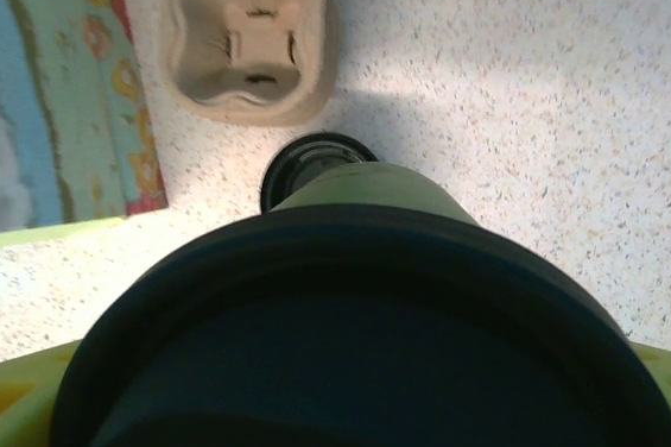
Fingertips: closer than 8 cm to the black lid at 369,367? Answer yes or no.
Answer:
yes
